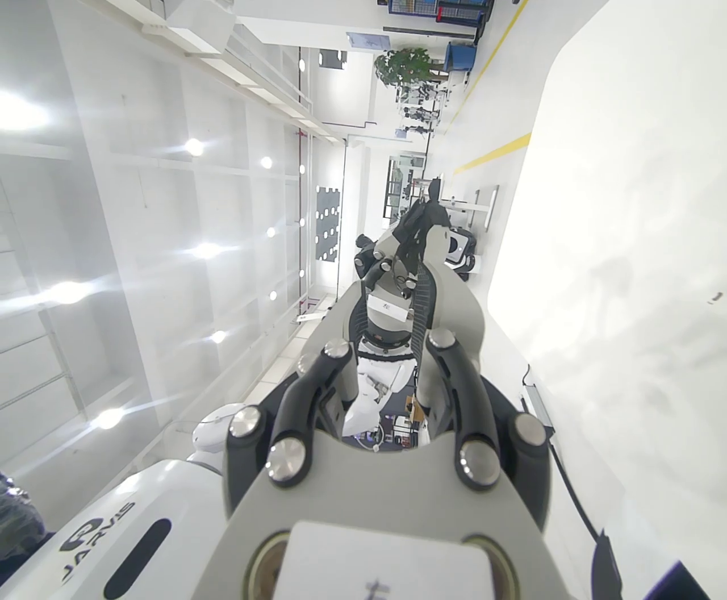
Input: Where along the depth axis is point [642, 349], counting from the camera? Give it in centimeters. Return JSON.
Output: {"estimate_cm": 26.5}
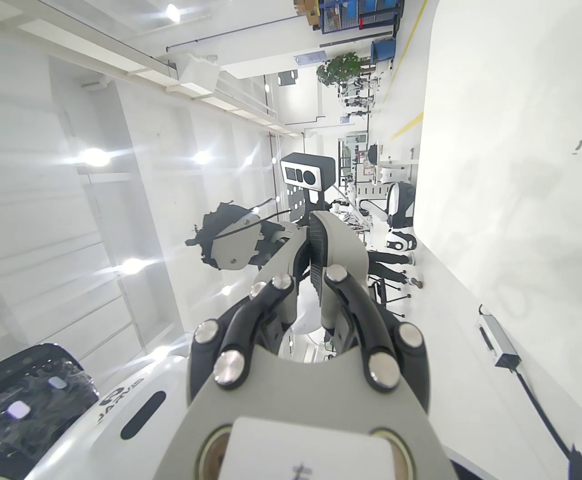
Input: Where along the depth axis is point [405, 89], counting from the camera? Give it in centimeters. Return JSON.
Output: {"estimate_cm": 339.1}
